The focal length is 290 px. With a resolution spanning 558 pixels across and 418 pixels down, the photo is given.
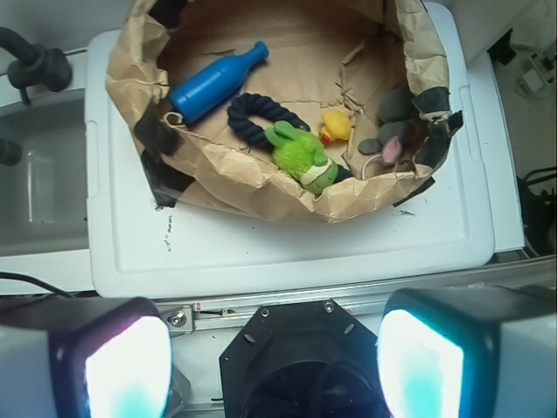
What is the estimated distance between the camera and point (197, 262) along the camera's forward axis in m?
0.291

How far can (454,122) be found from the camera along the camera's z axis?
19.8cm

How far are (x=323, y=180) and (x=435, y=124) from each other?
0.314ft

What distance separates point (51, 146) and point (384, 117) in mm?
374

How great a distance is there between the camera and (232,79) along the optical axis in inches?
11.32

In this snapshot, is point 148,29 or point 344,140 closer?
point 148,29

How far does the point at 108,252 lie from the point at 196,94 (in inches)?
7.31

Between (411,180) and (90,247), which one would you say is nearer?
(411,180)

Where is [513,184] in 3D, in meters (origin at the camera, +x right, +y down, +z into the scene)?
(0.268, -0.031, 0.289)

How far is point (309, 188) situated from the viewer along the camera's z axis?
0.256 metres

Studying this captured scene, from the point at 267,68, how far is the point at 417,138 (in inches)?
6.73

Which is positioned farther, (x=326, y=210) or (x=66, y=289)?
(x=66, y=289)

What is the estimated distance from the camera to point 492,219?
0.286 m

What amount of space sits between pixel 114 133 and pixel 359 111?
0.266 metres

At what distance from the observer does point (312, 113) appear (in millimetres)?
306

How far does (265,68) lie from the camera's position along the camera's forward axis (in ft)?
1.011

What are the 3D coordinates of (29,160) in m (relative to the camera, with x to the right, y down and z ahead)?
(-0.284, -0.063, 0.325)

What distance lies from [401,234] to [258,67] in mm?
232

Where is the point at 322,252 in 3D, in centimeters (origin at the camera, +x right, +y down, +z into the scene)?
(5.7, 4.0, 28.8)

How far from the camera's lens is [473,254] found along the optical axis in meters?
0.283

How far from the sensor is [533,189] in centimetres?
28.8
